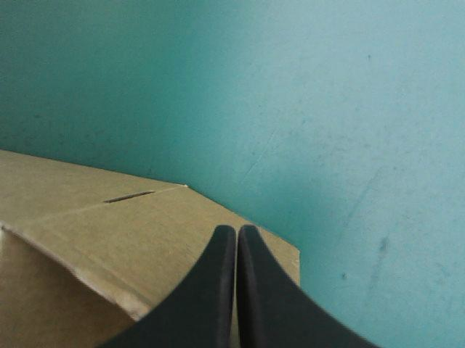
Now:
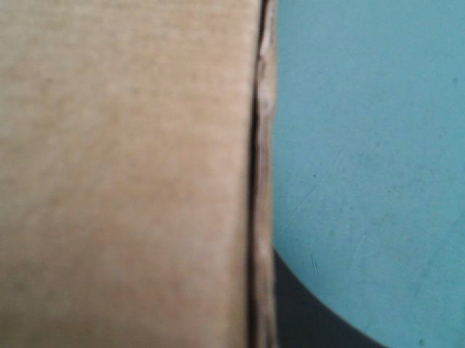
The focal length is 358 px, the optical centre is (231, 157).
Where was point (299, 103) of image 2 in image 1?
[244, 100]
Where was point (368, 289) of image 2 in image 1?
[304, 245]
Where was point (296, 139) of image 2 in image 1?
[244, 131]
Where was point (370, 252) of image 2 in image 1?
[305, 216]
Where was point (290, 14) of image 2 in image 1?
[233, 22]
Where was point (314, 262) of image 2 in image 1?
[262, 227]
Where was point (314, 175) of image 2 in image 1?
[259, 159]
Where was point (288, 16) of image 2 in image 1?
[231, 24]
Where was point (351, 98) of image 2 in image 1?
[286, 92]
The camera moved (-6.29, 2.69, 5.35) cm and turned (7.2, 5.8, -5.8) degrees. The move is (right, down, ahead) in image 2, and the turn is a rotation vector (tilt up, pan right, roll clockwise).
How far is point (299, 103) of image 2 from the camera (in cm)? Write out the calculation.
Same point in image 1: (244, 100)
Lens distortion: small
Without the rotation = (244, 100) rotated by (-7.2, -5.8, 5.8) degrees = (211, 145)
Disparity in x = 211 − 299 = -88 px
Pixels from centre = 211 − 231 = -20 px
Depth = (focal length × move right − pixels from centre × move ahead) / disparity = (358 × (-6.29) − (-20) × 5.35) / (-88) = (-2251.82 − (-107)) / (-88) = -2144.82 / (-88) = 24.4 cm
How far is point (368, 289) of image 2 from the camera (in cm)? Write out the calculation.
Same point in image 1: (304, 245)
Lens distortion: small
Without the rotation = (304, 245) rotated by (-7.2, -5.8, 5.8) degrees = (257, 298)
Disparity in x = 257 − 368 = -111 px
Pixels from centre = 257 − 231 = 26 px
Depth = (focal length × move right − pixels from centre × move ahead) / disparity = (358 × (-6.29) − 26 × 5.35) / (-111) = (-2251.82 − 139.1) / (-111) = -2390.92 / (-111) = 21.5 cm
